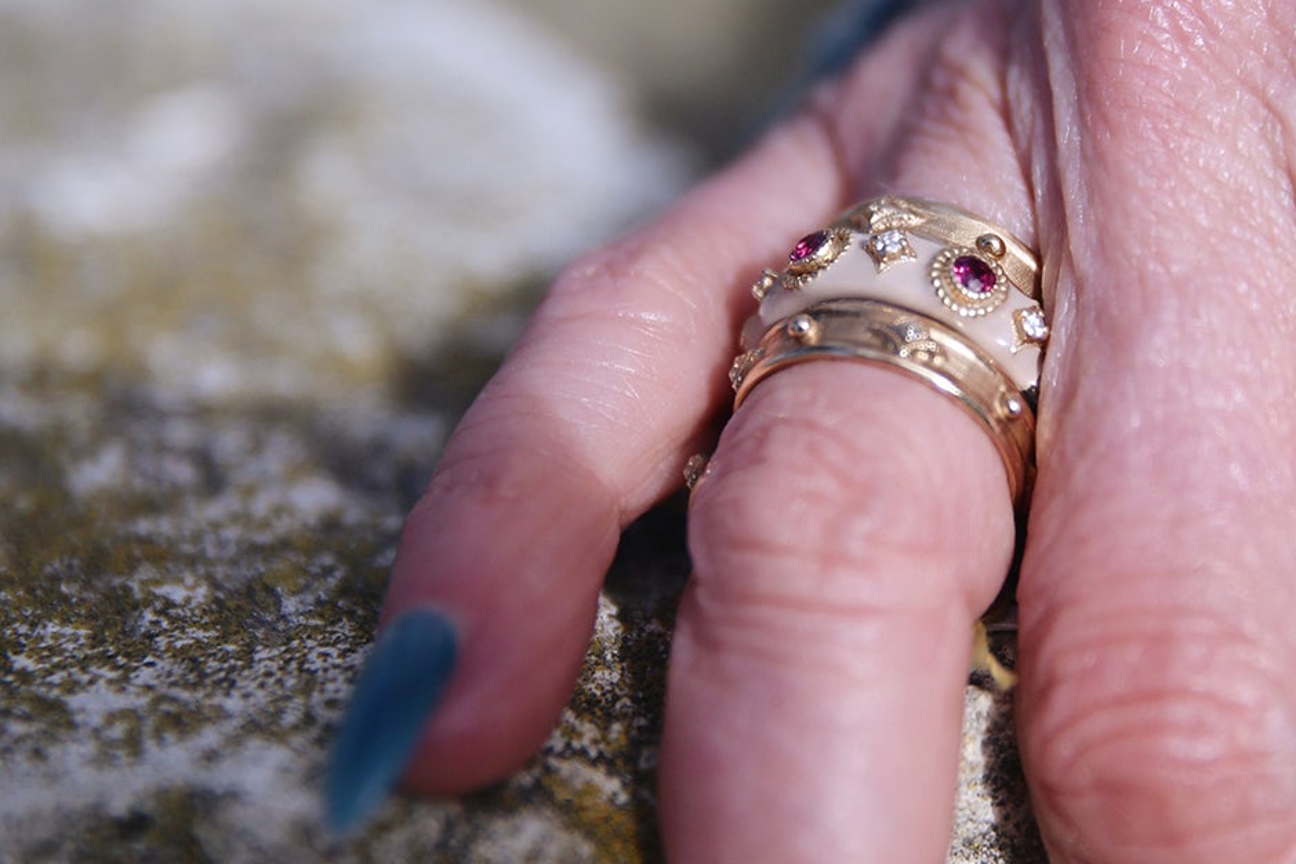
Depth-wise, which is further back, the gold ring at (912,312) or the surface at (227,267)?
The surface at (227,267) is further away.

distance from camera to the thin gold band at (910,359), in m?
0.168 m.

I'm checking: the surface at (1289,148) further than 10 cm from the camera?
Yep

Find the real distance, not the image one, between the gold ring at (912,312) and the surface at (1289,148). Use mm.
They're about 30 mm apart.

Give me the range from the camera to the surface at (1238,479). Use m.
Around 0.164 m.

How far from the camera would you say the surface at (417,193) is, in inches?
9.6 in.

